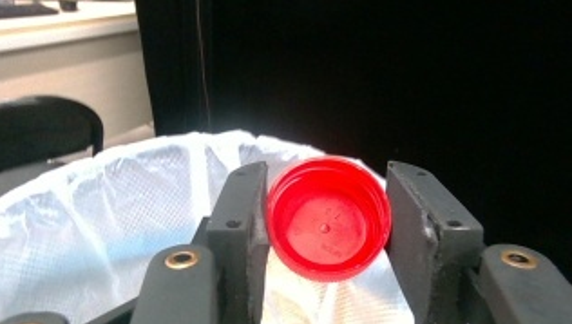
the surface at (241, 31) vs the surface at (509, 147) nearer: The surface at (509, 147)
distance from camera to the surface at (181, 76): 153 centimeters
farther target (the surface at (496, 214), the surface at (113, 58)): The surface at (113, 58)
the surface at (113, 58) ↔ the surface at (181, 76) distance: 30 centimeters
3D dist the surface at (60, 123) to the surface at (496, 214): 117 centimeters
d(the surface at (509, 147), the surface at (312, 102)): 65 centimeters
